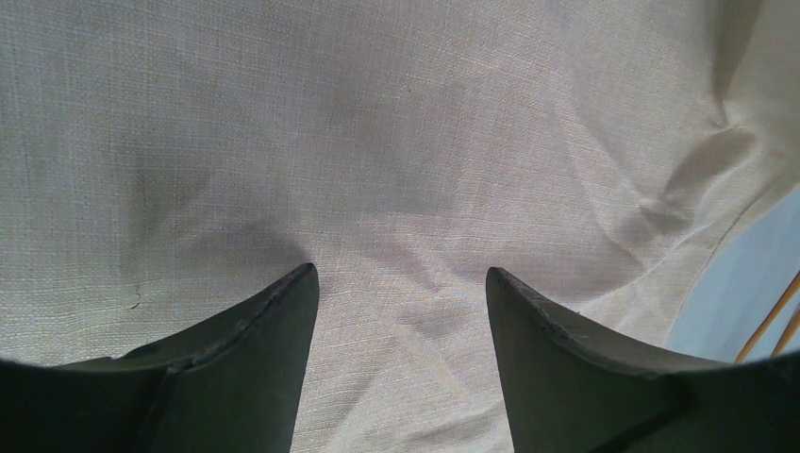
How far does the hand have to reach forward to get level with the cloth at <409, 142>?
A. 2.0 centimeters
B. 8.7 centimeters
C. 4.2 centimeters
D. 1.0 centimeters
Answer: C
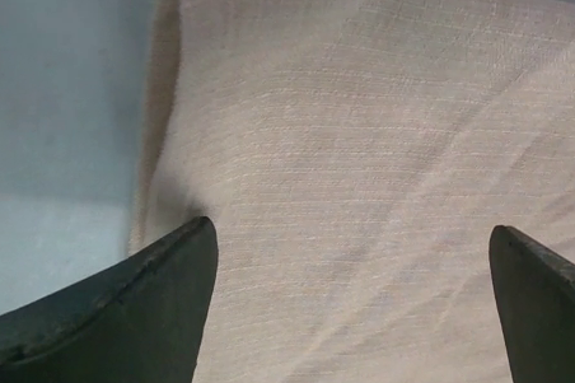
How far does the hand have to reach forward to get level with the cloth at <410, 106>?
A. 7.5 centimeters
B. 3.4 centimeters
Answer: B
